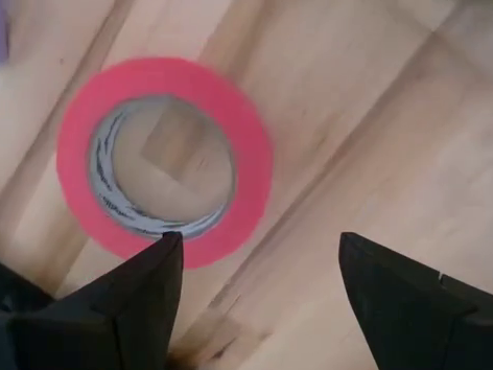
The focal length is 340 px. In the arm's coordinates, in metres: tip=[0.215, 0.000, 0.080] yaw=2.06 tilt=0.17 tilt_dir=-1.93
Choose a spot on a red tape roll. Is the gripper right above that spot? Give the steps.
Red tape roll: at (141, 78)
Where the gripper would land: (268, 196)
Gap right in the image ~ -0.066 m
Gap up in the image ~ 0.061 m
Image right, in the arm's axes = (cos(yaw), sin(yaw)) = (cos(2.06), sin(2.06)) = (-0.470, 0.883)
Image up, in the arm's axes = (-sin(yaw), cos(yaw)) = (-0.883, -0.470)
Move = gap right * image right + gap up * image up = -0.066 * (-0.470, 0.883) + 0.061 * (-0.883, -0.470) = (-0.023, -0.087) m
Target = tip + move = (0.215, 0.000) + (-0.023, -0.087) = (0.192, -0.087) m
Length of the move = sqrt((-0.023)**2 + (-0.087)**2) = 0.090 m
Lined up (within 0.02 m)? 0.090 >= 0.02, so no
